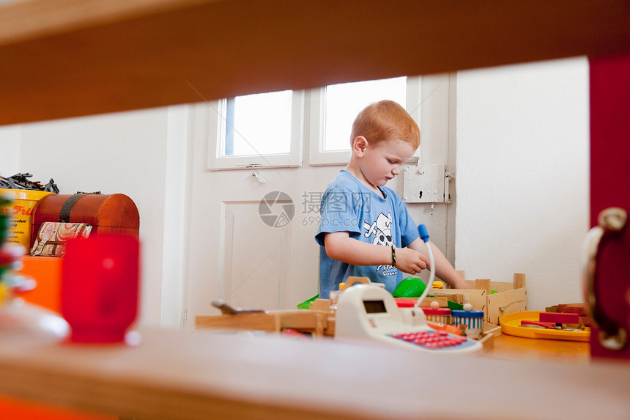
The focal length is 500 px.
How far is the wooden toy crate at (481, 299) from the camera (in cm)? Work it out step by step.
Opposite edges: (432, 294), (525, 280)
Real size ≈ 17.9 cm
Size in the image = sqrt((525 - 432)^2 + (294 - 280)^2) = 94 px
Depth = focal length * real size / size in the image = 500 * 17.9 / 94 = 95.2 cm
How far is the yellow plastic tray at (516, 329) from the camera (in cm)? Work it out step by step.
Opposite edges: (499, 322), (590, 328)
Real size ≈ 15.1 cm
Size in the image = sqrt((590 - 499)^2 + (328 - 322)^2) = 91 px
Depth = focal length * real size / size in the image = 500 * 15.1 / 91 = 83.0 cm
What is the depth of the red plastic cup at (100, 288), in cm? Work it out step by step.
Opposite edges: (99, 233), (99, 343)
Real size ≈ 7.1 cm
Size in the image = 343 - 233 = 110 px
Depth = focal length * real size / size in the image = 500 * 7.1 / 110 = 32.3 cm
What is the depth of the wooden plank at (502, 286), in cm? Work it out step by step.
Opposite edges: (490, 287), (513, 286)
Real size ≈ 6.0 cm
Size in the image = sqrt((513 - 490)^2 + (287 - 286)^2) = 23 px
Depth = focal length * real size / size in the image = 500 * 6.0 / 23 = 130.4 cm
